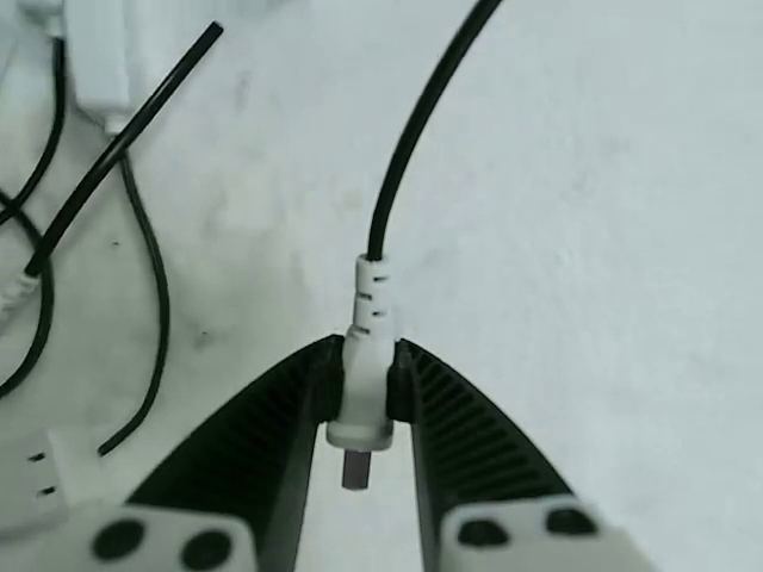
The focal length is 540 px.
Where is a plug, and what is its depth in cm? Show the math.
Position in the image: (51, 467)
Endpoints: (40, 431), (53, 523)
Apparent span = √((53 - 40)² + (523 - 431)²) = 93 px
Real span ≈ 3.4 cm
Depth = focal length · real span / apparent span = 540 · 3.4 / 93 = 19.7 cm
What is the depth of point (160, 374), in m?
0.203
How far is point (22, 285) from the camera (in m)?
0.201
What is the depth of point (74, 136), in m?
0.220
